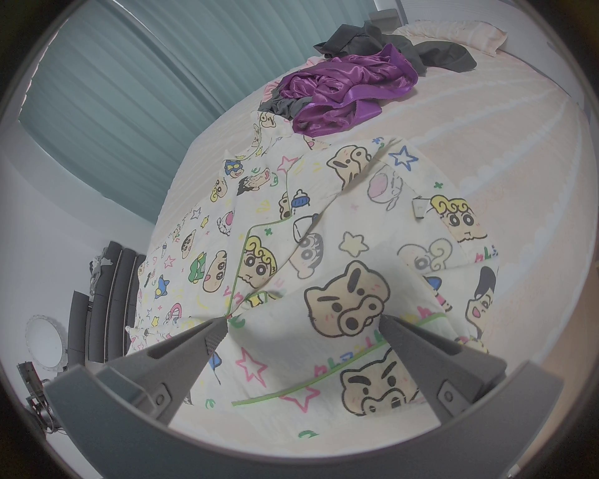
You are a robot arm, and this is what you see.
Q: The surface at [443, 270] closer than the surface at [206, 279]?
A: yes
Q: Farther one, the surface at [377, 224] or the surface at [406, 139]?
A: the surface at [406, 139]
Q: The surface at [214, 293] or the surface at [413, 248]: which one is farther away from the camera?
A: the surface at [214, 293]
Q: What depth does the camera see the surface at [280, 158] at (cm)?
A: about 18 cm
